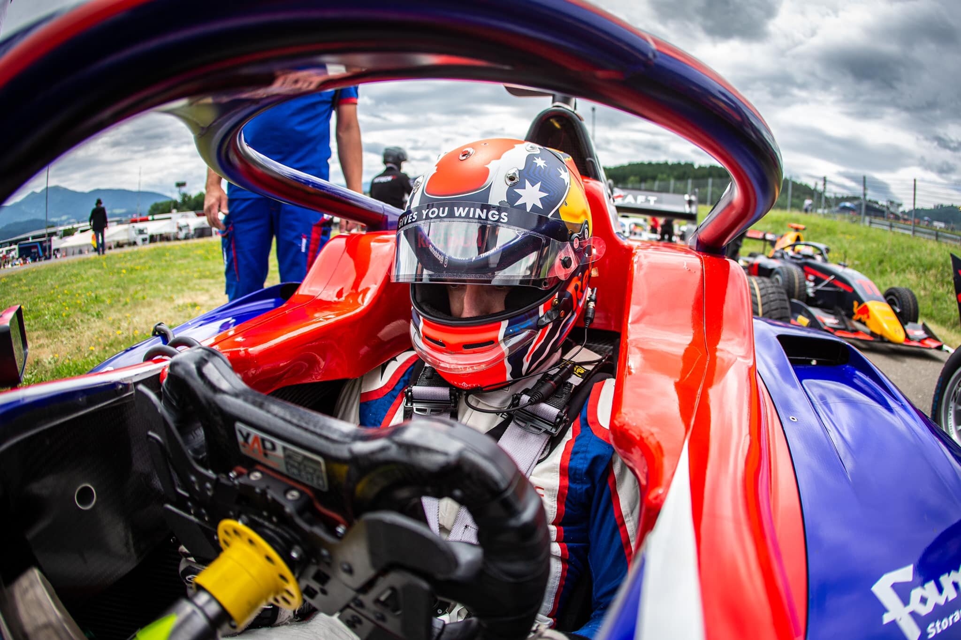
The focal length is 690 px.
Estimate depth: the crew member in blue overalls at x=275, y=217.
2.95 m
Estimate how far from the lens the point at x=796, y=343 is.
1.95 m
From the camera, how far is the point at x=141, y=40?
0.69 m
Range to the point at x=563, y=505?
1.45 m
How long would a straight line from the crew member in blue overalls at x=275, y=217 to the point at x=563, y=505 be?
2.01 m
